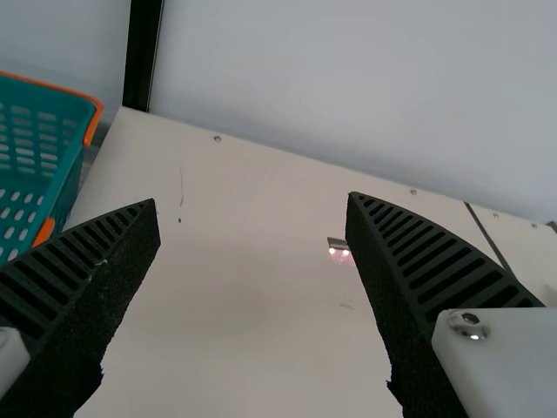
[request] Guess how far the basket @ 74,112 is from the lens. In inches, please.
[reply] 19.2 inches
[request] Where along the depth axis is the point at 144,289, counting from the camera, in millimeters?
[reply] 386 millimeters
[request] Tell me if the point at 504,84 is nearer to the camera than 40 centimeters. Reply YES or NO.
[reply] NO
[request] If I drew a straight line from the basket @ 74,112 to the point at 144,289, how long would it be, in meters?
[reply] 0.290 meters
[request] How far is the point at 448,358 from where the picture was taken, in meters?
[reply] 0.065 meters
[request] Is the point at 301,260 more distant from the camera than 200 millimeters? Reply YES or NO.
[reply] YES
